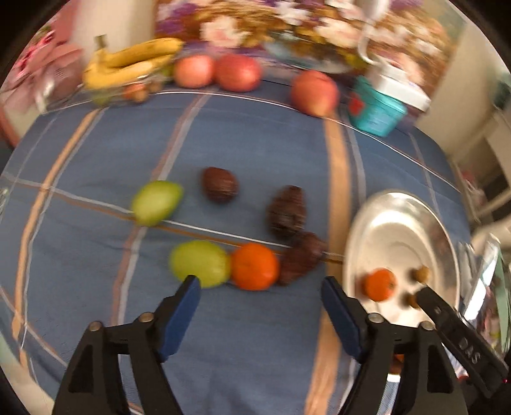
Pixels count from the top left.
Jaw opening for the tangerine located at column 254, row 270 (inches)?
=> 1.5 in
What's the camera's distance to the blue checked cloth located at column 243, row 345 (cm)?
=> 14.7 cm
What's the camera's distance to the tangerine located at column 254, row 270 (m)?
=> 0.146 m
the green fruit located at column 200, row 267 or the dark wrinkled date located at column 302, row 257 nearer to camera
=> the green fruit
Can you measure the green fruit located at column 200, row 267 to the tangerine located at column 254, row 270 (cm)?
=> 4.0 cm
